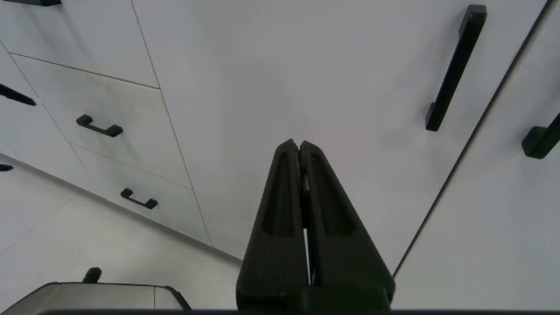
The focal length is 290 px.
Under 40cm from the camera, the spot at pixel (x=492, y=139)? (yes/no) yes
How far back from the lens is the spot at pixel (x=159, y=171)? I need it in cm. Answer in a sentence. The distance from the camera to the spot at pixel (x=159, y=171) is 55.3cm.
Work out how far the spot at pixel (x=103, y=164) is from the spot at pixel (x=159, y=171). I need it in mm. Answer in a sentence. Between the spot at pixel (x=103, y=164) and the spot at pixel (x=159, y=171), the distance is 195mm.
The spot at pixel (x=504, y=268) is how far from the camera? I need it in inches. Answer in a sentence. From the lens, the spot at pixel (x=504, y=268) is about 13.9in away.
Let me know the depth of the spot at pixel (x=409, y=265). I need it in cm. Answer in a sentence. The spot at pixel (x=409, y=265) appears at a camera distance of 42.8cm.
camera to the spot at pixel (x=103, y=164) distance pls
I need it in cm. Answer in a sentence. In this image, the depth of the spot at pixel (x=103, y=164) is roughly 64.8cm.
